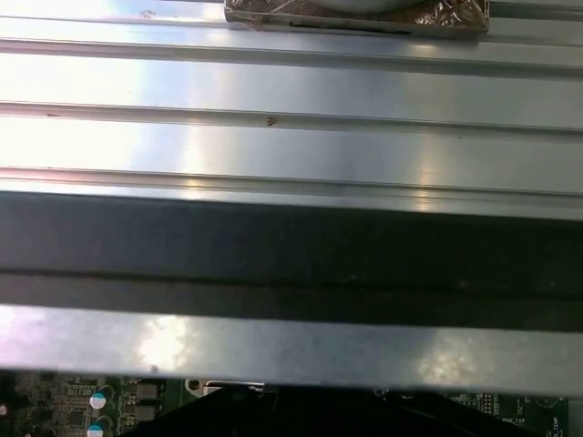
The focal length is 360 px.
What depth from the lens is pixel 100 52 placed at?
8.79 inches

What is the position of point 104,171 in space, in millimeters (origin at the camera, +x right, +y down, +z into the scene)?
(-111, -30, 215)

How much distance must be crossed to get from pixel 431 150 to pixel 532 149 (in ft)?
0.206

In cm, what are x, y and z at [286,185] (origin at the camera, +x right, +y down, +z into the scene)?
(-0.2, -2.3, 21.9)

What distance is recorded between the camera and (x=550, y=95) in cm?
21.9

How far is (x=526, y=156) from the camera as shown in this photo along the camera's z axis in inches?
8.67

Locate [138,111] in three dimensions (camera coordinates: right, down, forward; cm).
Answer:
(-9.3, -6.8, 22.1)

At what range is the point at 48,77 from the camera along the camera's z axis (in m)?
0.220

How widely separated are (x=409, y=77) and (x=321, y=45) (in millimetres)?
58

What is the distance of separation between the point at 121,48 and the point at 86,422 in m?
0.213

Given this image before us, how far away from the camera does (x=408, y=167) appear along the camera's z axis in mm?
220

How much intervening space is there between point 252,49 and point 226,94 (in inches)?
1.28

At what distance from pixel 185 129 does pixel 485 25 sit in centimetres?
19.1

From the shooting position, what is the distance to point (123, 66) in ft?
0.727

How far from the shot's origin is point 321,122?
0.224 metres

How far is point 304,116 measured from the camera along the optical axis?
223mm

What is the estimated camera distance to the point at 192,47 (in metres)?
0.222

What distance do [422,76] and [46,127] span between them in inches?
9.13
